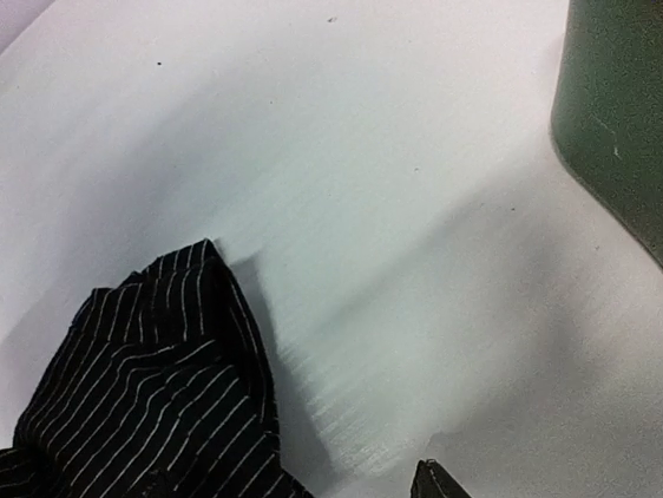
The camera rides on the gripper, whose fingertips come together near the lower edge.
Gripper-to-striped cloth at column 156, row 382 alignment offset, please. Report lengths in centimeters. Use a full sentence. The in-plane displacement between the gripper axis and the striped cloth amounts to 4.5 centimeters to the left and 0.1 centimeters up.
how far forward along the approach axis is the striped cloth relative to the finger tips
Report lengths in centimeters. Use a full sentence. Along the gripper's pointing direction, the striped cloth lies ahead of the fingertips by 4.1 centimeters.
